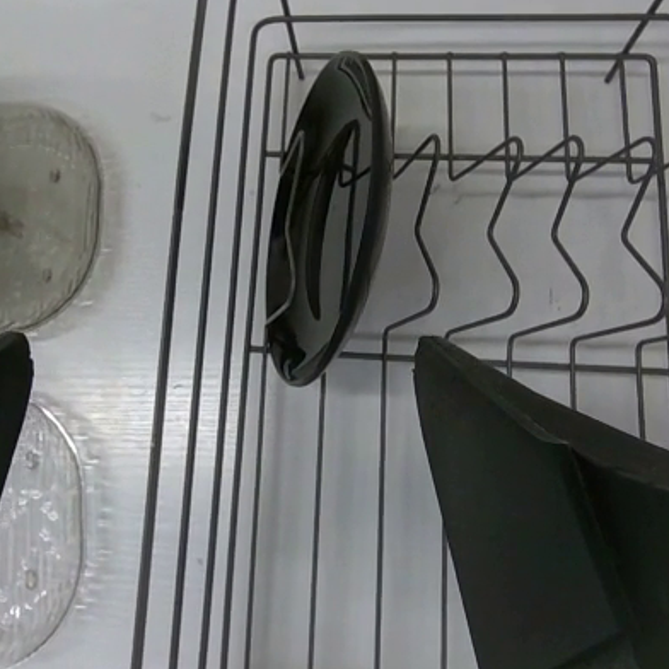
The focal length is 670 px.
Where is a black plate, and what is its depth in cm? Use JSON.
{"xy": [330, 210], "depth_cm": 27.7}
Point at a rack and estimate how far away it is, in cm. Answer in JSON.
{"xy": [574, 234], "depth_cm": 36.0}
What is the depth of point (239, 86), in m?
0.410
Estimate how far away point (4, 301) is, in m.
0.398
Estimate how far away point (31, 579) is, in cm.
35.7
